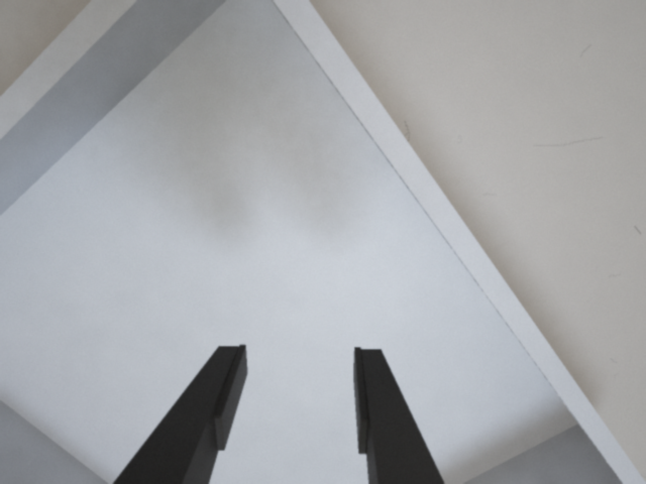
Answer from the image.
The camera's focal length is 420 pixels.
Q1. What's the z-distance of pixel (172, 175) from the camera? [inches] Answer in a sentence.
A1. The z-distance from the camera to pixel (172, 175) is 7.5 inches.

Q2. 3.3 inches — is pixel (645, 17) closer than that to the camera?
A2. Nope.

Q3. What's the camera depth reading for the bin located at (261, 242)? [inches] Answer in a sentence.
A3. The distance between the lens and the bin located at (261, 242) is 7.9 inches.

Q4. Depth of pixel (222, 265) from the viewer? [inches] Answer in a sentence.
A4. The scene depth at pixel (222, 265) is 8.1 inches.

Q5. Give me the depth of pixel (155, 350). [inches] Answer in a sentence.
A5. In camera coordinates, pixel (155, 350) has a depth of 8.8 inches.

